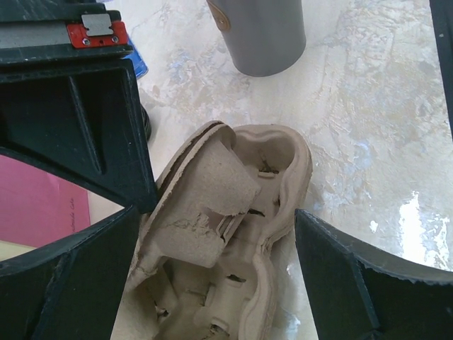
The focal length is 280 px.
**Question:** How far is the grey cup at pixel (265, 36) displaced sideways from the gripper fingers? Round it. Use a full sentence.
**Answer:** The lateral move that lines the hand up with the grey cup at pixel (265, 36) is 2 inches to the right.

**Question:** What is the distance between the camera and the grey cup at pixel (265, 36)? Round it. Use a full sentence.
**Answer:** The grey cup at pixel (265, 36) lies at roughly 13 inches from the camera.

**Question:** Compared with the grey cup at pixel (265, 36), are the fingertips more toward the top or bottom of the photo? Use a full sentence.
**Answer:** The fingertips are closer to the bottom edge than the grey cup at pixel (265, 36).

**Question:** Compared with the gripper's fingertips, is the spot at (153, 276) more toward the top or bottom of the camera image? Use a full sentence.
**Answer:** The spot at (153, 276) is closer to the bottom edge than the gripper's fingertips.

